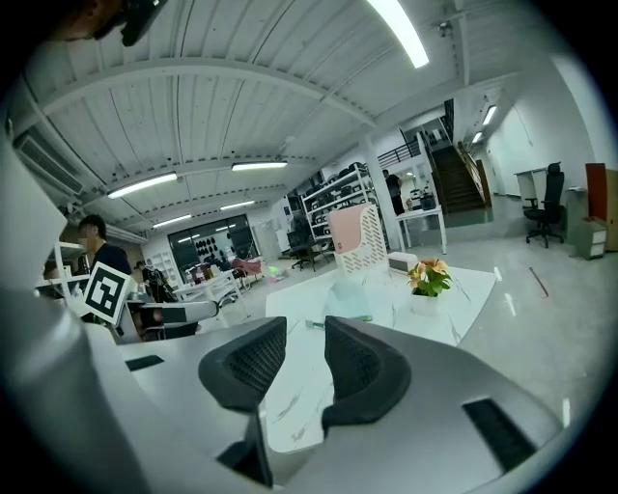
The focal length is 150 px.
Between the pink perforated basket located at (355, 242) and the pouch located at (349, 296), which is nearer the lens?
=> pouch
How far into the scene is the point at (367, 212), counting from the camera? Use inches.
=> 26.2
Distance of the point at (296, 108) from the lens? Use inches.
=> 68.9
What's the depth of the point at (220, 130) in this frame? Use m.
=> 1.674
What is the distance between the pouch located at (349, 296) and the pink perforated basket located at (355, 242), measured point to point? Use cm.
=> 28.9
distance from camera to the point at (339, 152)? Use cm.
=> 325.2
